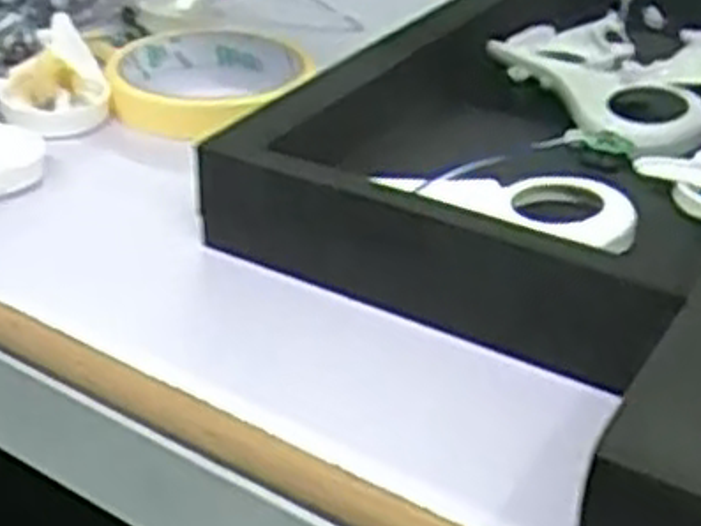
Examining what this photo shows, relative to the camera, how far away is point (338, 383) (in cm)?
36.2

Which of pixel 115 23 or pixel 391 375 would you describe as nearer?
pixel 391 375

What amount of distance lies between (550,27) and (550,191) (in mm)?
167

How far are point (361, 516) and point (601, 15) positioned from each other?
1.096ft

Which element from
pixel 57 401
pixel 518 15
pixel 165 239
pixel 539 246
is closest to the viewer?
pixel 539 246

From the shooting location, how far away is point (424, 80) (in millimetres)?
436

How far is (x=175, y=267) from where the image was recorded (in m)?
0.381

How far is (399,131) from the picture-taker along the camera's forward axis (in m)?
0.422

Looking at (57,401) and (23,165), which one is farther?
(23,165)

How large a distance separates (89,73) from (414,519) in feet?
0.921

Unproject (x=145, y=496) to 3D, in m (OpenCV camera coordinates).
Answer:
(-0.060, 0.069, 0.324)

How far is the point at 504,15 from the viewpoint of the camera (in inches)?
19.10

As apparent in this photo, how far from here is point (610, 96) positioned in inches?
16.79

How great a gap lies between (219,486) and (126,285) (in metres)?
0.115

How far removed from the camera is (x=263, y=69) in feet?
1.679

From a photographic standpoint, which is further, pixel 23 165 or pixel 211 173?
pixel 23 165

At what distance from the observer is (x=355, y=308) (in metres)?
0.345

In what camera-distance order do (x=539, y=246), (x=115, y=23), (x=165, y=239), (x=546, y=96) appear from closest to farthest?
1. (x=539, y=246)
2. (x=165, y=239)
3. (x=546, y=96)
4. (x=115, y=23)

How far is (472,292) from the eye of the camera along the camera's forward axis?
0.319 meters

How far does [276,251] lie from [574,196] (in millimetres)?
96

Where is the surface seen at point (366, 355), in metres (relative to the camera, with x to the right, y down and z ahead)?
(0.005, 0.029, 0.351)

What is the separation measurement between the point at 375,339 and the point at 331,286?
0.021 metres

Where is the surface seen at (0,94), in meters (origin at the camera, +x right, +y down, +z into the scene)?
(-0.147, -0.071, 0.454)
